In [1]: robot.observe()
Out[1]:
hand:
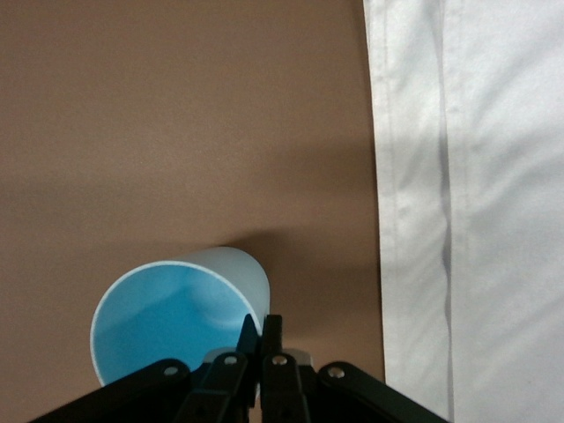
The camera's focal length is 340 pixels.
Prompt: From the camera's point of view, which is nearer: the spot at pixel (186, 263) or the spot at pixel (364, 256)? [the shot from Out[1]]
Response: The spot at pixel (186, 263).

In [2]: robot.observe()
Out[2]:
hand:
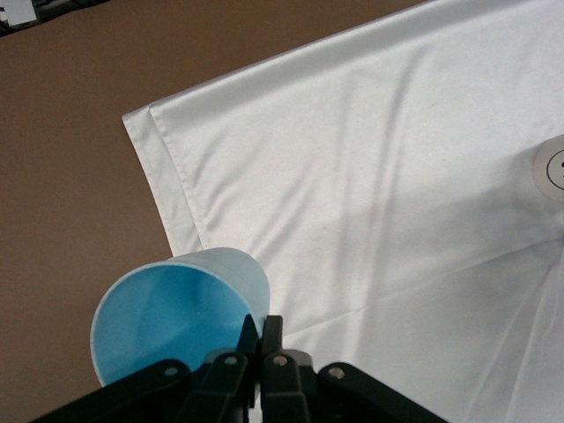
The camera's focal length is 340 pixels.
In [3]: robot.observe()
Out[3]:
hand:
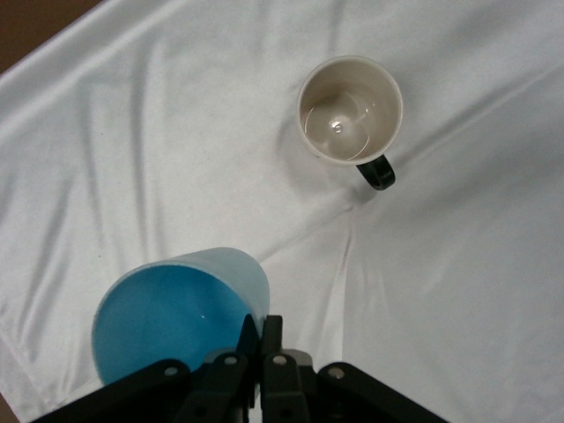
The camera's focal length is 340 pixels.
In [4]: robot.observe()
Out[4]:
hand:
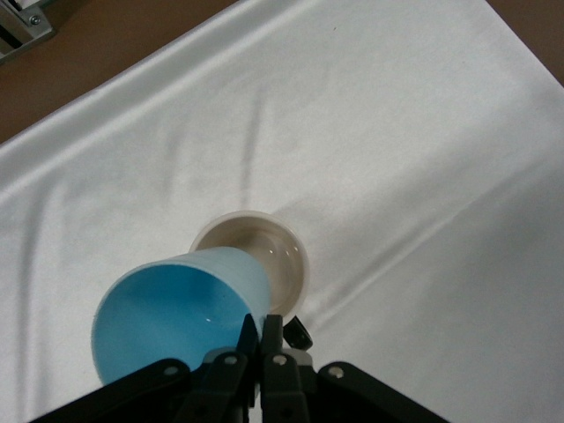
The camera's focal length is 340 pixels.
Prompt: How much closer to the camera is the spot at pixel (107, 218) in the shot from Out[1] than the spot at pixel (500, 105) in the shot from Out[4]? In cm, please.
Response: 14.5 cm.

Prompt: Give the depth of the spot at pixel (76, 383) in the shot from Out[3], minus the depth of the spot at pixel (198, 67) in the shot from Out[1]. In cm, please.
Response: 20.6 cm.

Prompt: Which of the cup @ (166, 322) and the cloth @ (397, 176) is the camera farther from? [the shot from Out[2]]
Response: The cloth.

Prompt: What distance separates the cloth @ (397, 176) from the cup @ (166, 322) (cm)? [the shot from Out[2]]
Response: Roughly 34.4 cm.

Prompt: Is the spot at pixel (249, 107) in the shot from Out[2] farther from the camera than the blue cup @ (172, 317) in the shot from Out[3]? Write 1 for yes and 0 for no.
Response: 1

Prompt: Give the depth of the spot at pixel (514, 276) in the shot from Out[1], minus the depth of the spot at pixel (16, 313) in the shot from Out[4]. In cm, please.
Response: -11.9 cm.

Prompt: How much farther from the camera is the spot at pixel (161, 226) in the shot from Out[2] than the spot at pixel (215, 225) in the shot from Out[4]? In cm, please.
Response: 18.8 cm.

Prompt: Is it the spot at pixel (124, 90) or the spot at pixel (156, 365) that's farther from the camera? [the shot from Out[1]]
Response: The spot at pixel (124, 90).

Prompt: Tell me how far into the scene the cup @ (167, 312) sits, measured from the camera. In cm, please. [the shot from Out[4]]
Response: Roughly 19.5 cm.

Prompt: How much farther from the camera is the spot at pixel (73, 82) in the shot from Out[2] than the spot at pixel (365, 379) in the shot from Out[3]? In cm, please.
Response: 34.4 cm.

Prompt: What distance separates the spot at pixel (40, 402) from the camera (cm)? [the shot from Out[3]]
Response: Roughly 41.7 cm.

